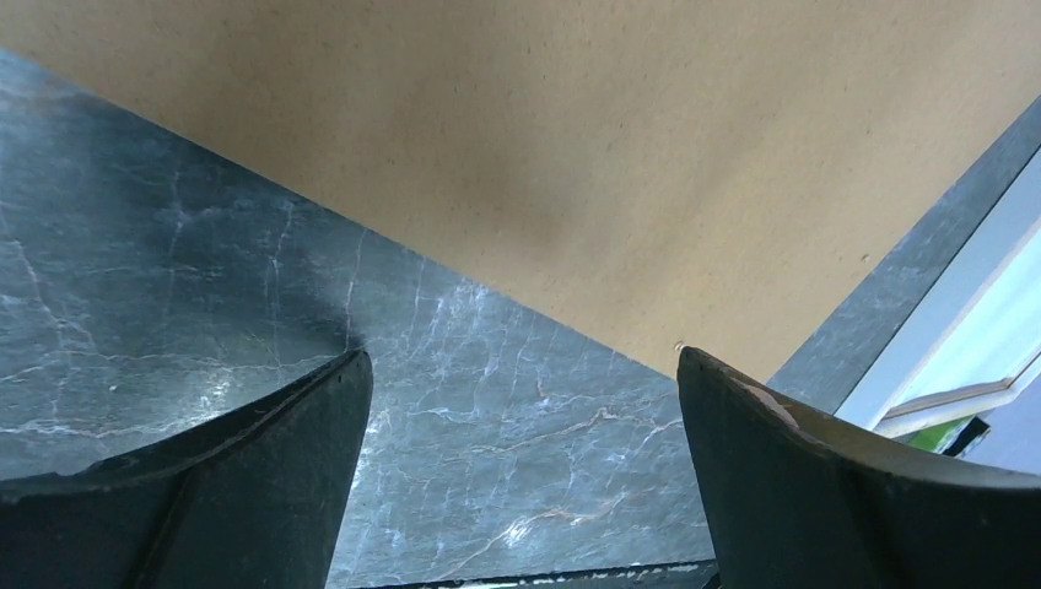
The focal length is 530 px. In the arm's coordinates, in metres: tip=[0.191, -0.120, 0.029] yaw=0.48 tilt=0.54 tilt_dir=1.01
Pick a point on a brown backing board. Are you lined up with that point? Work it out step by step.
Brown backing board: pixel (659, 160)
Spot straight below the gripper: (488, 318)
Gap right in the image ≈ 0.058 m
Gap up in the image ≈ 0.042 m
Image right, in the arm's axes = (cos(yaw), sin(yaw)) = (cos(0.48), sin(0.48)) = (0.887, 0.462)
Image up, in the arm's axes = (-sin(yaw), cos(yaw)) = (-0.462, 0.887)
Move = gap right × image right + gap up × image up = 0.058 × (0.887, 0.462) + 0.042 × (-0.462, 0.887) = (0.032, 0.064) m
Target = tip + move = (0.191, -0.120) + (0.032, 0.064) = (0.223, -0.056) m
Distance to move = √(0.032² + 0.064²) = 0.072 m
Lined up (within 0.02 m)? 0.072 ≥ 0.02, so no
